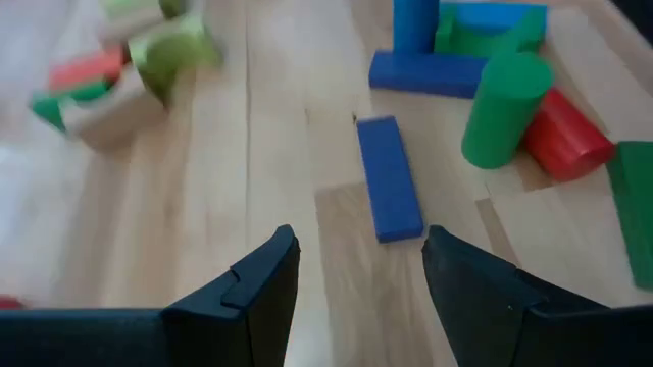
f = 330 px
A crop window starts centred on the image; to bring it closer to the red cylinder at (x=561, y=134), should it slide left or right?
Right.
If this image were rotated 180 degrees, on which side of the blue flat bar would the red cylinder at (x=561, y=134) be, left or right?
Left.
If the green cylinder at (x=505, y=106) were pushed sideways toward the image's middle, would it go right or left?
Left.
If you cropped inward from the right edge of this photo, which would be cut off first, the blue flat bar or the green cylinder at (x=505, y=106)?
The green cylinder.
